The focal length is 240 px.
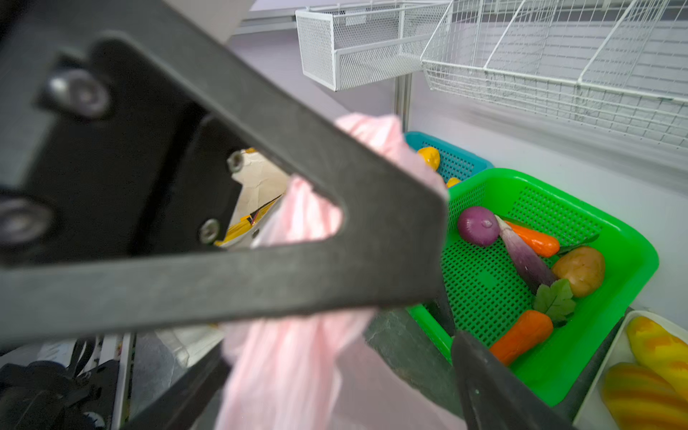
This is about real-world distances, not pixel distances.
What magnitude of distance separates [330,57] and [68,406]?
59.8cm

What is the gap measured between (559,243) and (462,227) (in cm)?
17.3

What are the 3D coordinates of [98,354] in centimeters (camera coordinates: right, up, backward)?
(-40.8, -22.6, -39.5)

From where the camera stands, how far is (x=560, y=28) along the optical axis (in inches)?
14.31

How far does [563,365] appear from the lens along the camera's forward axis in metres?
0.249

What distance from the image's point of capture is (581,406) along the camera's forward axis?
287 millimetres

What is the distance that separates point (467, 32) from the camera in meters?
0.479

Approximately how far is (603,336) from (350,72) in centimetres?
46.9

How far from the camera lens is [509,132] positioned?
1.613ft

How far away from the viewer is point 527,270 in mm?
401

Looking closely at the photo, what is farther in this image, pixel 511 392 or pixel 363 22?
pixel 363 22

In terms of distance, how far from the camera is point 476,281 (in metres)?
0.422

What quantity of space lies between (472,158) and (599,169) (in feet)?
0.697

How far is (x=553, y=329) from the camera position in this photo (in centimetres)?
33.6

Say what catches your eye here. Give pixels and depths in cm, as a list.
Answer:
- eggplant [525,261]: 40.7 cm
- onion [478,226]: 44.5 cm

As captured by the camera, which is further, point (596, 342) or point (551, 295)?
point (551, 295)

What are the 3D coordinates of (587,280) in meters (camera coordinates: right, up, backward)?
(0.357, -0.103, -0.359)

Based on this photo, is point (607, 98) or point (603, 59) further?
point (603, 59)
